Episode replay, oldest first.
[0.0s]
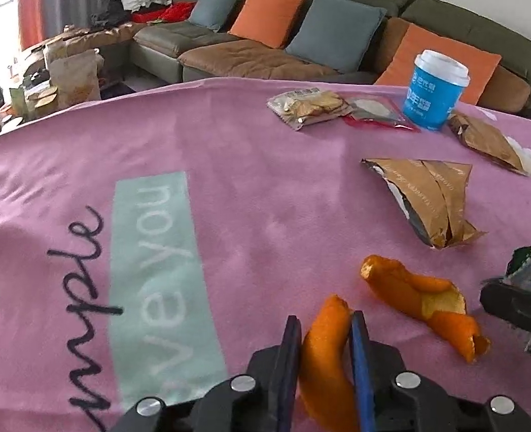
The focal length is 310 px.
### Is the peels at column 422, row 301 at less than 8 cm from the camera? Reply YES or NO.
NO

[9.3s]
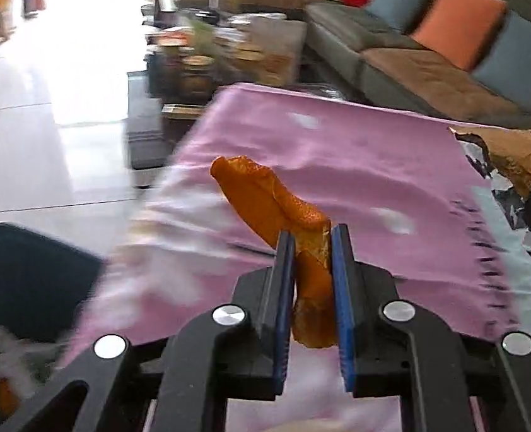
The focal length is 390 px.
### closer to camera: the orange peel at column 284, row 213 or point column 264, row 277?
point column 264, row 277

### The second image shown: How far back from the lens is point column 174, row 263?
25.6 cm

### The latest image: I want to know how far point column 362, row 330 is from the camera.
7.9 cm

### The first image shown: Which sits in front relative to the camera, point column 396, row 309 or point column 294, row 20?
point column 396, row 309

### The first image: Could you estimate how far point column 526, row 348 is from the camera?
10.3 cm

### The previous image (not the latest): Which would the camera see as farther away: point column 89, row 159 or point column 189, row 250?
point column 89, row 159

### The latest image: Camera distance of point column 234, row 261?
26.7 cm

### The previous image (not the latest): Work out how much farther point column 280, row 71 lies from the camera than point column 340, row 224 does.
102.9 cm

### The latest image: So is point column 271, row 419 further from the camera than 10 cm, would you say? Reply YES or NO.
YES

